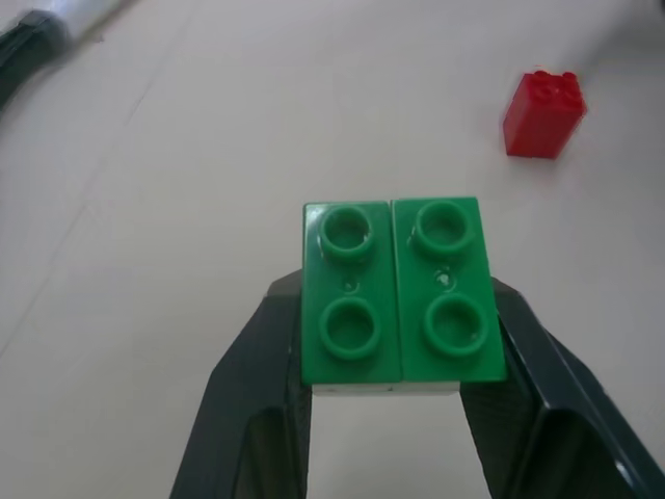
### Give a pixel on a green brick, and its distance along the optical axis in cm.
column 400, row 296, 6.9cm

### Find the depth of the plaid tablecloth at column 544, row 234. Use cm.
Plaid tablecloth not found.

